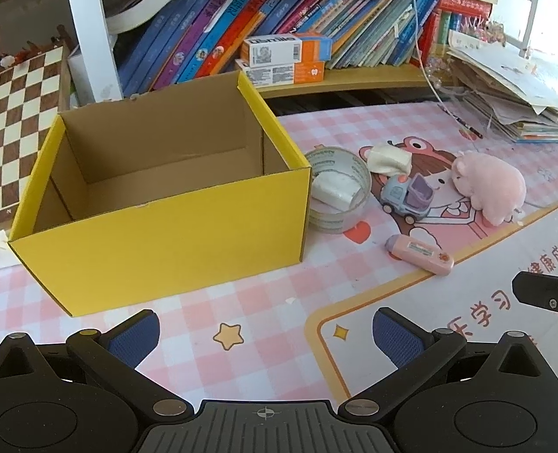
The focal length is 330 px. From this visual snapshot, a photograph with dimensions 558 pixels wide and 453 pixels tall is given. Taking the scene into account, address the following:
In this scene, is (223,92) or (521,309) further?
(223,92)

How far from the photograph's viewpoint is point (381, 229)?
358 mm

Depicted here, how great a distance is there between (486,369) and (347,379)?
7.95 inches

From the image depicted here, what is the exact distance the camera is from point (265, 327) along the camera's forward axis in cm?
27.8

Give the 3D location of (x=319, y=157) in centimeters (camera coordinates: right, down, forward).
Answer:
(4.5, -7.6, 35.5)

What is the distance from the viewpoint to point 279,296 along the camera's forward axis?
299mm

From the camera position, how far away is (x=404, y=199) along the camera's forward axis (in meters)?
0.354

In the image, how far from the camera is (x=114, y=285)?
0.840 ft

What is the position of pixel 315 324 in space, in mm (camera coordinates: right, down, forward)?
(32, 87, 280)

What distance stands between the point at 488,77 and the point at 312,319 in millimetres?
567

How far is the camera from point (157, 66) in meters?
0.470

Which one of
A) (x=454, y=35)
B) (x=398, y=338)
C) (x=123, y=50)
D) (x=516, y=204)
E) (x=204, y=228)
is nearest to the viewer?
(x=398, y=338)

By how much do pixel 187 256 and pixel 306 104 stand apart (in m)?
0.471

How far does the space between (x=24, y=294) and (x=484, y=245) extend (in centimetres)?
54.3

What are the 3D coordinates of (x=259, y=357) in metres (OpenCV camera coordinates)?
(-0.015, 0.109, 0.258)

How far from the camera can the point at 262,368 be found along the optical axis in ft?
0.827

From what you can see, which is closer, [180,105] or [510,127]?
[180,105]

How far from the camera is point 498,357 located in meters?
0.069

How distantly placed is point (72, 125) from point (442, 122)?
60.6 cm

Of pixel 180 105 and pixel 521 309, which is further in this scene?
pixel 180 105

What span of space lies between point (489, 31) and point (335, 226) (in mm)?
724

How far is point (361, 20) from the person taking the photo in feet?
1.669

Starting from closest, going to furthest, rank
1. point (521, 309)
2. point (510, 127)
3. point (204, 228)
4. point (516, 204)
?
point (204, 228)
point (521, 309)
point (516, 204)
point (510, 127)
